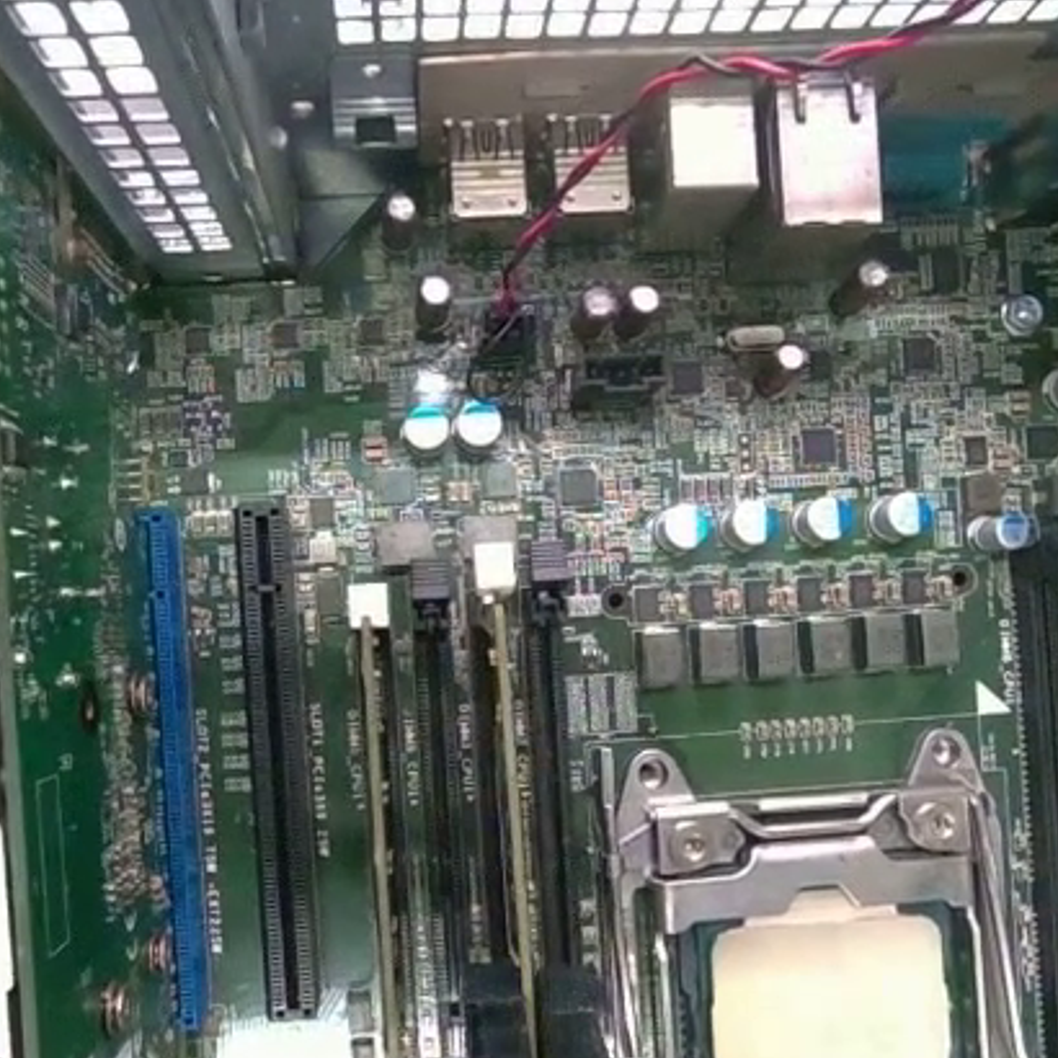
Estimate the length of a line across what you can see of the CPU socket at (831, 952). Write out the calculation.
Actual size ≈ 7.6 cm
Edge pixels: (609, 968), (1014, 940)
Size in the image = √((1014 − 609)² + (968 − 940)²) = 406 px
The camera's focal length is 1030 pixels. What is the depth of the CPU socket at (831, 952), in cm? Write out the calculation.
Distance = focal length × actual size ÷ size in the image = 1030 × 7.6 ÷ 406 = 19.3 cm
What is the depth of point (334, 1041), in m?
0.186
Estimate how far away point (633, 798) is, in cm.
18.8
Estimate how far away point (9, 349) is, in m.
0.119
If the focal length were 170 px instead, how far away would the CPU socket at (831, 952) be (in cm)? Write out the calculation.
Distance = focal length × actual size ÷ size in the image = 170 × 7.6 ÷ 406 = 3.2 cm
